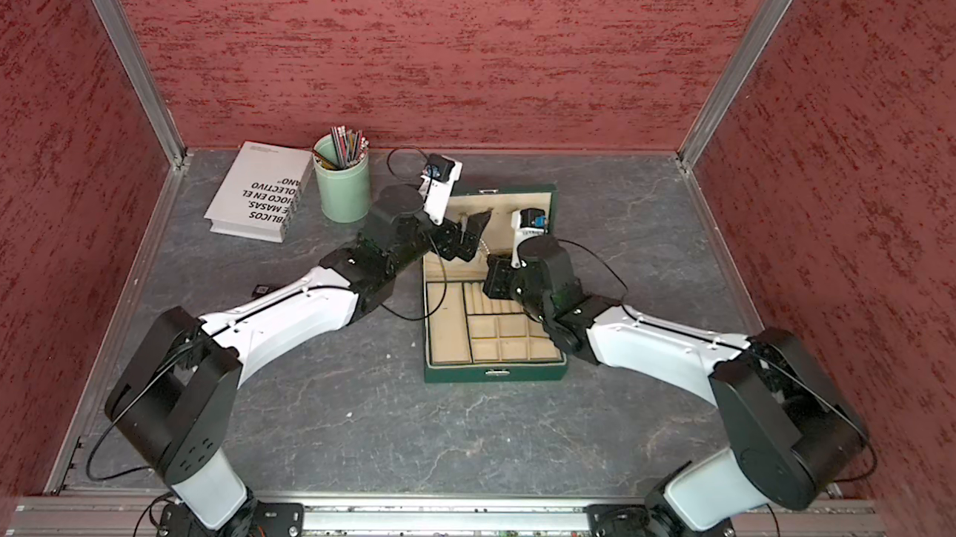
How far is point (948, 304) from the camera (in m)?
0.670
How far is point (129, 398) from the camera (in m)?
0.474
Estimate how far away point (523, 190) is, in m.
0.889
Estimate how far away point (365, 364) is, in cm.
91.7
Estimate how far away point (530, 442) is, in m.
0.837
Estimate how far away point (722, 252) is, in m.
1.126
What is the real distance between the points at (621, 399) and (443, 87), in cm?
67.8
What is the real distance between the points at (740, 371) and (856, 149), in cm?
56.7
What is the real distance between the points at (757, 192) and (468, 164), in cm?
57.3
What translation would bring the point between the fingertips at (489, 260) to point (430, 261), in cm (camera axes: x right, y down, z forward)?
-9.9, 0.7, 4.2
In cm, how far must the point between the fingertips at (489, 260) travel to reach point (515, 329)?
12.3
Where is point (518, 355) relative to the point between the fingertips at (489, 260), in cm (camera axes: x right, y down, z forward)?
3.9, 14.8, -5.4
